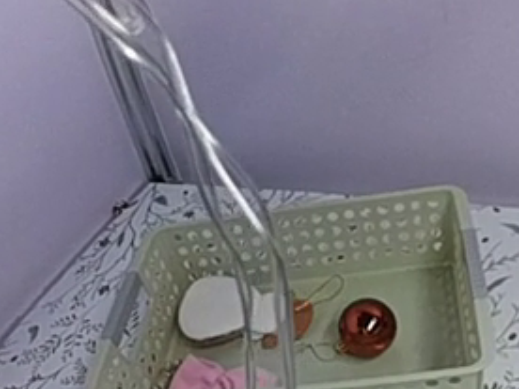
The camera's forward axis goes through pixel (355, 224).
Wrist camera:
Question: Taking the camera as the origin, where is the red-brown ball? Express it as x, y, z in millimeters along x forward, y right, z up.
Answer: (502, 8, -81)

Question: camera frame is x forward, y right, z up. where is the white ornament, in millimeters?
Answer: (559, -123, -77)

